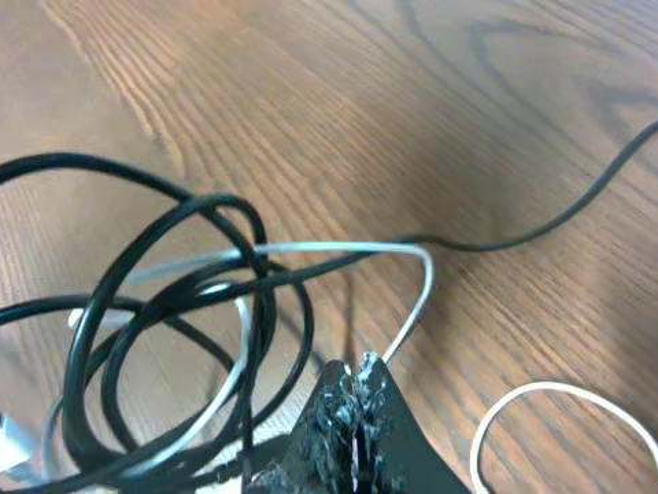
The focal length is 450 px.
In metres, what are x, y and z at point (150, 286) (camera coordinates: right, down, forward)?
(-0.135, 0.030, 0.341)

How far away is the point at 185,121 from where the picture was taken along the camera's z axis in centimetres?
40.3

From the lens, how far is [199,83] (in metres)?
0.42

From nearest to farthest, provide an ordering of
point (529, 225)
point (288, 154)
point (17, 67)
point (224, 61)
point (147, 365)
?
point (529, 225), point (147, 365), point (288, 154), point (224, 61), point (17, 67)

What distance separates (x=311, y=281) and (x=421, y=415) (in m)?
0.11

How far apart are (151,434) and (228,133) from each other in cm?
23.7

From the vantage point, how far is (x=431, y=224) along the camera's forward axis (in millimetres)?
292

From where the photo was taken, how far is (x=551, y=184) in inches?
10.98

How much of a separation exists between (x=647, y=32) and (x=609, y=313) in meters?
0.21

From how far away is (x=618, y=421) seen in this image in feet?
0.72

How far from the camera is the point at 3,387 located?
346 millimetres

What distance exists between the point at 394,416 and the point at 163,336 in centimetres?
28.4

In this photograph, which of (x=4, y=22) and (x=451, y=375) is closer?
(x=451, y=375)

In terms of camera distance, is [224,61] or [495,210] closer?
[495,210]

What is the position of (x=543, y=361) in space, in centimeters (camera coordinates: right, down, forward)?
(11.8, 6.3, 24.0)

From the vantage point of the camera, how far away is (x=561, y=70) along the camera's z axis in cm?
31.0

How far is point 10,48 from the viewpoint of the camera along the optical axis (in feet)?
1.81

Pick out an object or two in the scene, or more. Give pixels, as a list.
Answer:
- white cable [336, 247]
